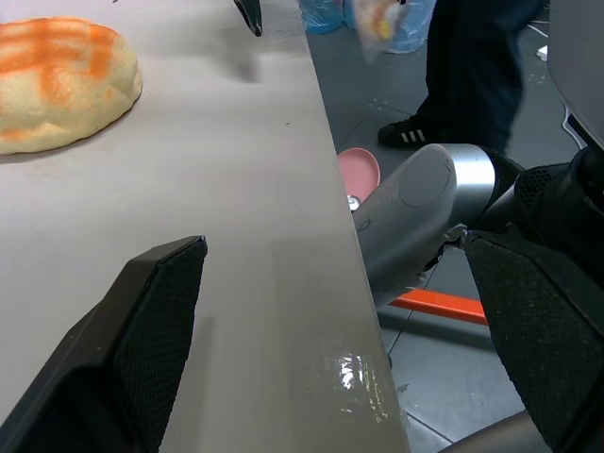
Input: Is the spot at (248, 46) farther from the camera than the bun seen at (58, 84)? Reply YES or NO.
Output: YES
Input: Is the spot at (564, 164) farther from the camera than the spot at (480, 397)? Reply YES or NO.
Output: NO
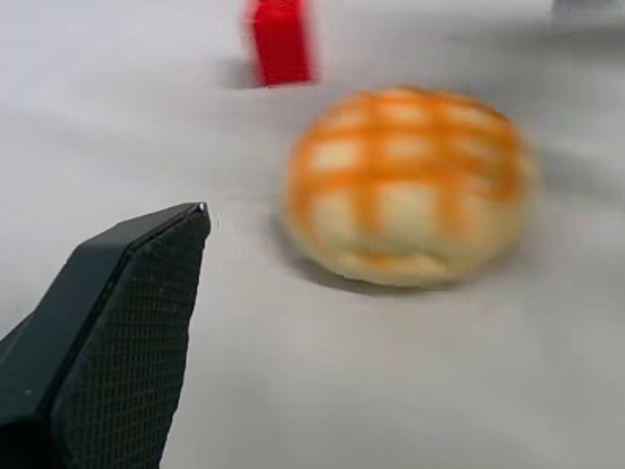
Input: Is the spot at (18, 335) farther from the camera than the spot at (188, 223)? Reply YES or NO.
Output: NO
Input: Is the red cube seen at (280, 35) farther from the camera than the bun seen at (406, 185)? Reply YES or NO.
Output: YES
